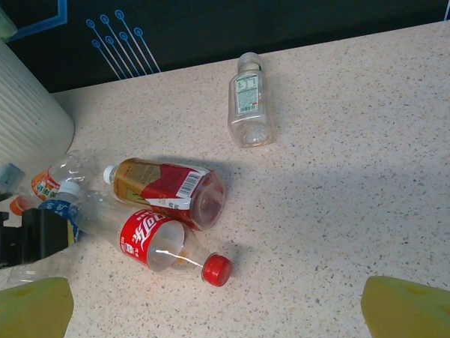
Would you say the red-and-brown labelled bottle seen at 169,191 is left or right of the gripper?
The red-and-brown labelled bottle seen at 169,191? left.
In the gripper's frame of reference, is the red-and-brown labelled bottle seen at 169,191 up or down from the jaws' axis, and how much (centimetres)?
Move the gripper 8.5 centimetres down.
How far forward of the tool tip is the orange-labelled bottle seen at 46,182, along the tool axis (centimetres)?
Estimated 34.1 centimetres.
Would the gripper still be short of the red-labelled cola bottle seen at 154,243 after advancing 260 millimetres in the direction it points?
nope
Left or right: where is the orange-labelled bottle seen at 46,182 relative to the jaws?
Confirmed: left.
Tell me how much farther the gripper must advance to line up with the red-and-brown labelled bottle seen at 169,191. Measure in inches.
That'd be 9.0 inches.
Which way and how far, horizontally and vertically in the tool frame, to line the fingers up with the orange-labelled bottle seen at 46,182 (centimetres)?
The alignment correction needed for the orange-labelled bottle seen at 46,182 in the gripper's frame is 26.2 centimetres left and 13.0 centimetres down.
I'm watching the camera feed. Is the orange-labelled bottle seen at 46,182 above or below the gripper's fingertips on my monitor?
The orange-labelled bottle seen at 46,182 appears above the gripper's fingertips in the photo.
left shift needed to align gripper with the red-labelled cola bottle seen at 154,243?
yep
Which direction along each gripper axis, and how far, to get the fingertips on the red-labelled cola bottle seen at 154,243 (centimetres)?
You'd move 6.3 centimetres left, 12.4 centimetres down and 18.4 centimetres forward.
